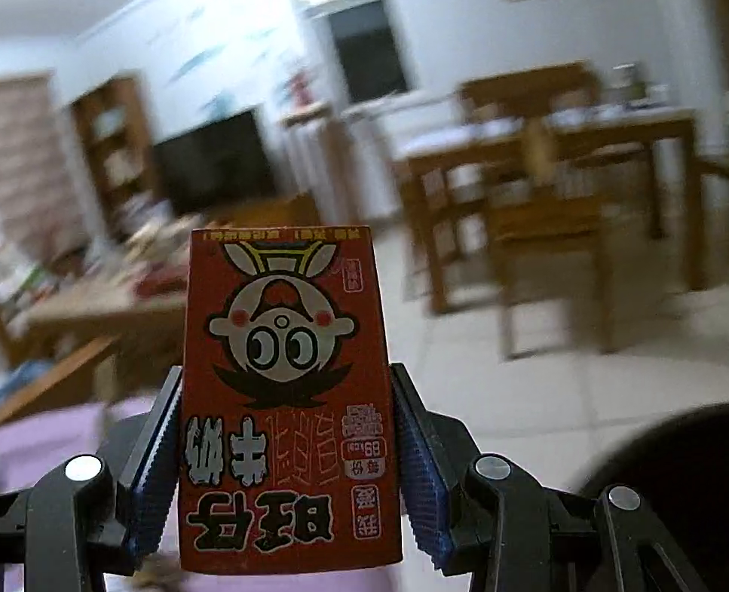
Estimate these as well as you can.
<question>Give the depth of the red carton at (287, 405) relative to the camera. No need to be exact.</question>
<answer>About 10 centimeters.</answer>
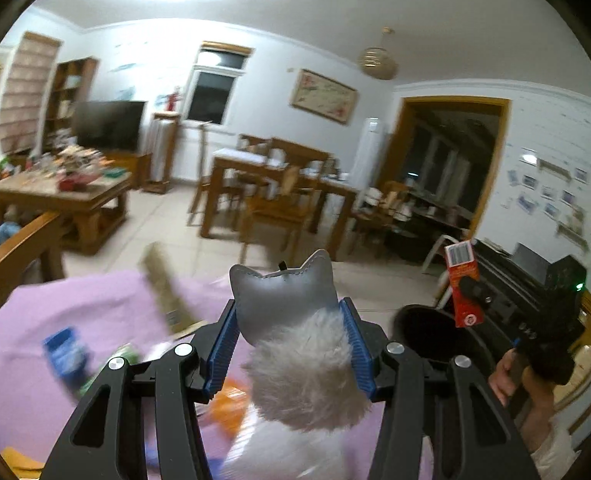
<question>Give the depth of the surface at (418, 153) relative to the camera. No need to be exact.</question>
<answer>About 409 centimeters.</answer>
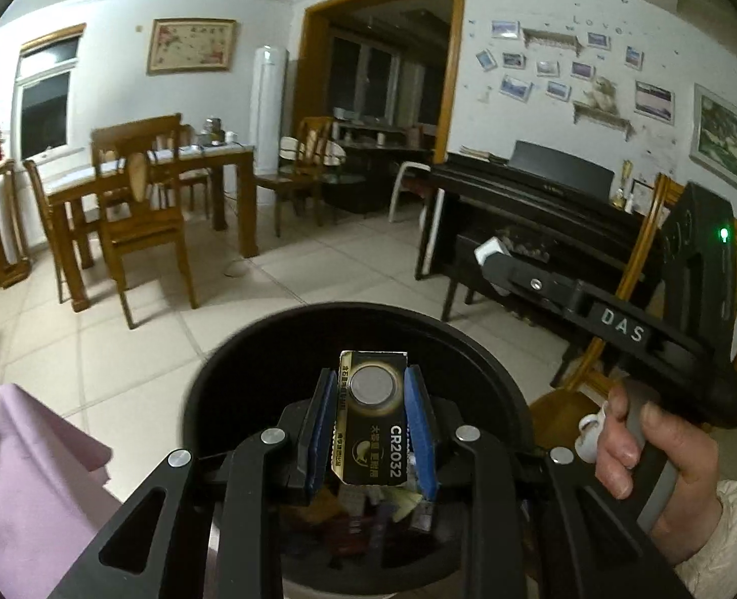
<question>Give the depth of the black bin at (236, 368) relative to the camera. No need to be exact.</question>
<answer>About 25 centimeters.</answer>
